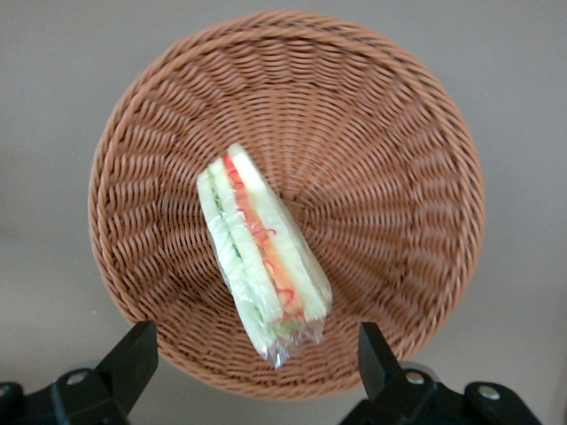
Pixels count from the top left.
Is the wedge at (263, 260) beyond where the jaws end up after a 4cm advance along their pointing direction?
Yes
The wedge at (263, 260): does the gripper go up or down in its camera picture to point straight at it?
up
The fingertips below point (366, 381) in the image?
No
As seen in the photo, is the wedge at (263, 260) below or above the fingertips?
Above
